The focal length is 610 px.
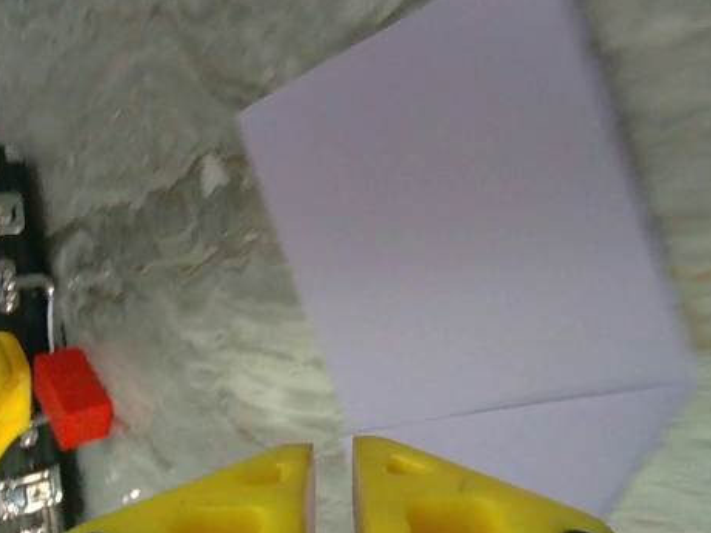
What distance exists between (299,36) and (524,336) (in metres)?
0.127

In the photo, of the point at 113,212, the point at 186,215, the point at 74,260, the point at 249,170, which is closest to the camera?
the point at 249,170

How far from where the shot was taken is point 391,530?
0.066m

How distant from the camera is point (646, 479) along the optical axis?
140 mm

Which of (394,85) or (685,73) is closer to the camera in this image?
(685,73)

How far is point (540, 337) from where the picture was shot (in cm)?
15.3

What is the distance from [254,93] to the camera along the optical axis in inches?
9.05

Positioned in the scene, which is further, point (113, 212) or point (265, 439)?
point (113, 212)

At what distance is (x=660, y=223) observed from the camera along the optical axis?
13.1 cm

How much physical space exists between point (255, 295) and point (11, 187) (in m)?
0.278

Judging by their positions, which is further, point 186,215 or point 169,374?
point 169,374

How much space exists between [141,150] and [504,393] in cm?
22.9

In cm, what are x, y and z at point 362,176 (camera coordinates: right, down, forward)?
(0.2, -2.6, 17.2)

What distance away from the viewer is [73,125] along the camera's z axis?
1.226ft

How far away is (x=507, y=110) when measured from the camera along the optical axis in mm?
146

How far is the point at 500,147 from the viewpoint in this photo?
0.150 metres

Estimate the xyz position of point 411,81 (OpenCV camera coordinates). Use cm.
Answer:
(1.5, -4.9, 15.7)

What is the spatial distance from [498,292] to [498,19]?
6.7 centimetres

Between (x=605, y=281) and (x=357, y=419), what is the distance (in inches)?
3.50

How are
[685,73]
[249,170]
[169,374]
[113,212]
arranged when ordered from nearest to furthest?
[685,73]
[249,170]
[169,374]
[113,212]

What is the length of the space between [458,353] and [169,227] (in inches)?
7.06

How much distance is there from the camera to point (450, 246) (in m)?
0.162

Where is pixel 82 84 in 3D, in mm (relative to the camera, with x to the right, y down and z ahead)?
(-167, -111, 355)
